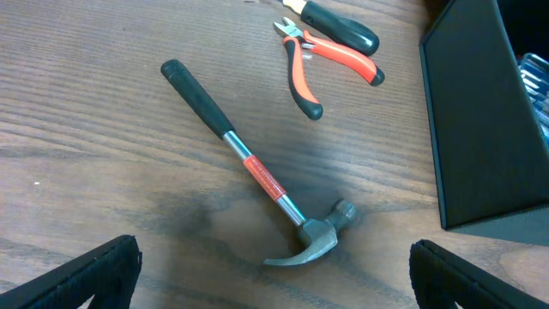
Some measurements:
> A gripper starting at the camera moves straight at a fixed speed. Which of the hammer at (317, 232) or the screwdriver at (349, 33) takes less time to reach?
the hammer
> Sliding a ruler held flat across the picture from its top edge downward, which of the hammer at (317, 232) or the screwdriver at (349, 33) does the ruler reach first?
the screwdriver
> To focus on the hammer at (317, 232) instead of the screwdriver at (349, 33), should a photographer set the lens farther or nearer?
nearer
